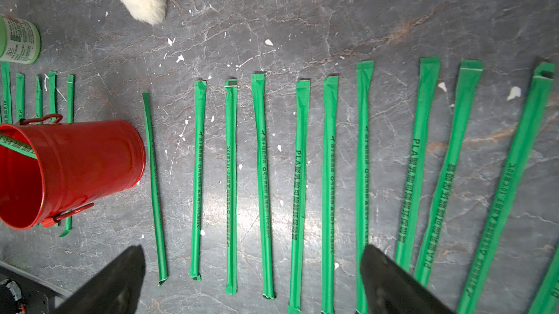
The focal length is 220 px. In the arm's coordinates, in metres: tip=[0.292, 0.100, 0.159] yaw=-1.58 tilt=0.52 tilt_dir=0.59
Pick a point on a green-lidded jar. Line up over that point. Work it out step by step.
Green-lidded jar: at (3, 37)
Where the gripper would land: (300, 175)
Error right in the picture ≈ -0.399 m
Error up in the picture ≈ 0.158 m
Picture right, in the arm's axes = (cos(yaw), sin(yaw)) = (cos(-1.58), sin(-1.58)) = (-0.009, -1.000)
Picture up, in the arm's axes = (-sin(yaw), cos(yaw)) = (1.000, -0.009)
Move = error right × picture right + error up × picture up = -0.399 × (-0.009, -1.000) + 0.158 × (1.000, -0.009) = (0.162, 0.398) m
New position = tip + move = (0.292, 0.100) + (0.162, 0.398) = (0.454, 0.498) m
Distance to move = √(0.162² + 0.398²) = 0.430 m
Lined up already (within 0.02 m)? 0.430 ≥ 0.02, so no
